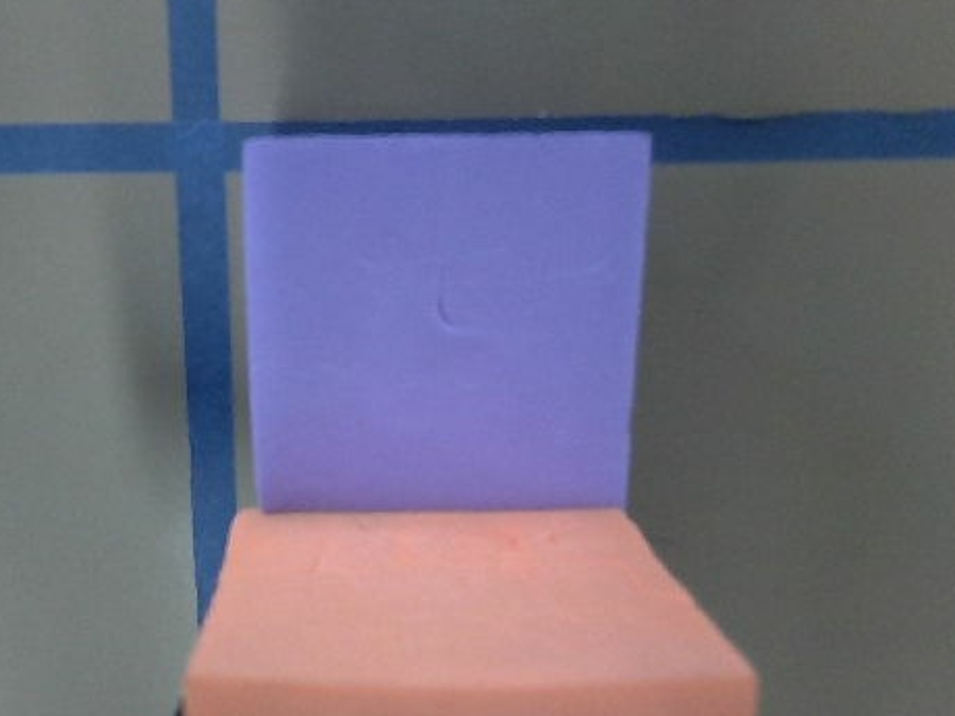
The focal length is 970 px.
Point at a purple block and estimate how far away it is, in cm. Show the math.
Position in the image: (445, 283)
Edges: (250, 321), (636, 321)
Size in pixels = 636 - 250 = 386 px
Actual size ≈ 6.1 cm
Depth = focal length × actual size / size in pixels = 970 × 6.1 / 386 = 15.3 cm
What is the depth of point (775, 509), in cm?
21.6
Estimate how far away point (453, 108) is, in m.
0.20
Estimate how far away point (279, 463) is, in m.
0.15
